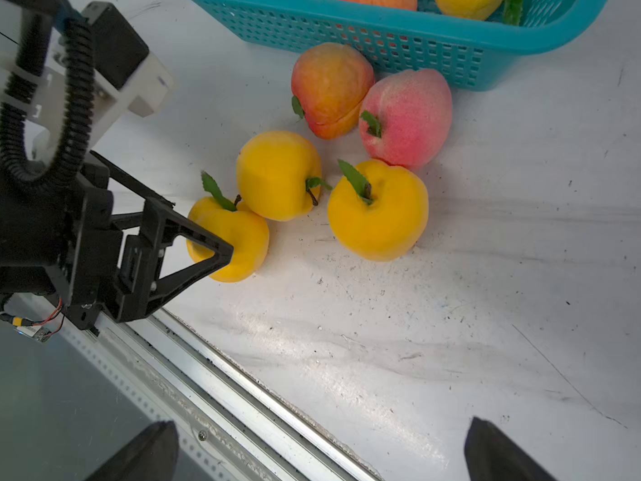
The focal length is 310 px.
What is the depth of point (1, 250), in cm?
16.0
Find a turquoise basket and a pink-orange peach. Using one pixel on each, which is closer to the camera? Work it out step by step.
Turquoise basket: at (321, 16), depth ~ 21.2 cm
Pink-orange peach: at (333, 75), depth ~ 25.1 cm
Depths: 21.2 < 25.1
Closer to the camera: turquoise basket
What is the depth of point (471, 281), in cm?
26.3
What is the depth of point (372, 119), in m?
0.23
